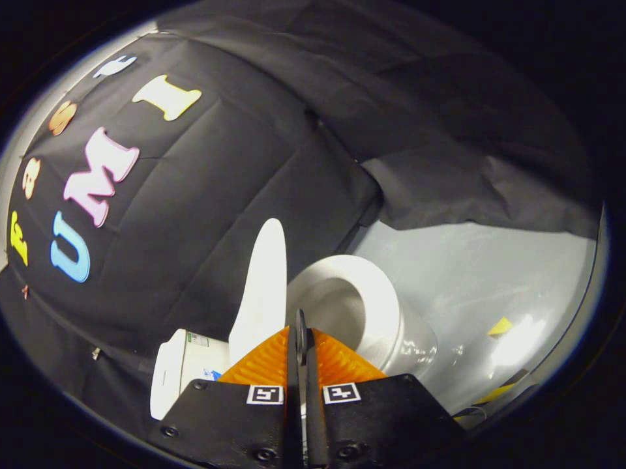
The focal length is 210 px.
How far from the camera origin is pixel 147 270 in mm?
622

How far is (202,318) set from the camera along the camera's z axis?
767 millimetres

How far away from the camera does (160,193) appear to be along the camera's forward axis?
572 mm

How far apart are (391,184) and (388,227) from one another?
230 millimetres

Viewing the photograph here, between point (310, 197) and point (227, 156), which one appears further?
point (310, 197)

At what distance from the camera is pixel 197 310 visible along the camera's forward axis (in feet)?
2.447

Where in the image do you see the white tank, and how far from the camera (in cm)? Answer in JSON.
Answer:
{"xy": [183, 371], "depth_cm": 31.1}

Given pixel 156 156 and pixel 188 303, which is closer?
pixel 156 156

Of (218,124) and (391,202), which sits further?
(391,202)

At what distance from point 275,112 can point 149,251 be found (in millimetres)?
730

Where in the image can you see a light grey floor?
(483,273)

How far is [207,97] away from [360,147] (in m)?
0.606

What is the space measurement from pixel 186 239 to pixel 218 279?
216 millimetres

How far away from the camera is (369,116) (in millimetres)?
594

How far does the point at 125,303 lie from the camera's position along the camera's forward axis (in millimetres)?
609

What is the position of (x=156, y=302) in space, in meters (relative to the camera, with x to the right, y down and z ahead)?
(-0.644, 0.319, 0.668)

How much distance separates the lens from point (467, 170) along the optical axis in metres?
0.549

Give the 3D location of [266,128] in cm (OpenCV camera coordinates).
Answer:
(-15.4, -42.1, 64.0)

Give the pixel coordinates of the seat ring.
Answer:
[379,293]

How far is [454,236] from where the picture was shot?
2.131 ft
